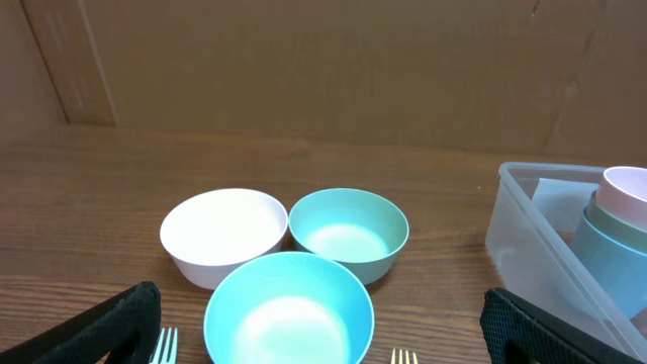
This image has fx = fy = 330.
Were the green cup at x=349, y=225 swapped with the blue cup at x=612, y=261, would the green cup at x=349, y=225 move toward the right side of the frame? Return JSON. -> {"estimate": "yes"}
Which of the gripper's sides, left or right, faces away from the pale pink cup at x=621, y=195 from the wrist camera's view? Return JSON. -> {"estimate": "left"}
Between saying the pale pink cup at x=621, y=195 is on the photo's right and saying it is on the photo's left, which is the mistake, the second or the first? Return JSON. -> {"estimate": "the second"}
Which sideways nudge to the green cup at x=349, y=225 is the risky one with the blue cup at x=612, y=261 nearby, right or left from the camera's view? Return JSON. -> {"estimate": "right"}
Advising a photographer using on-camera flash on two matching objects: which risks being underexposed, the green cup at x=349, y=225 or the pale pink cup at x=621, y=195? Return JSON. -> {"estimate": "the green cup"}
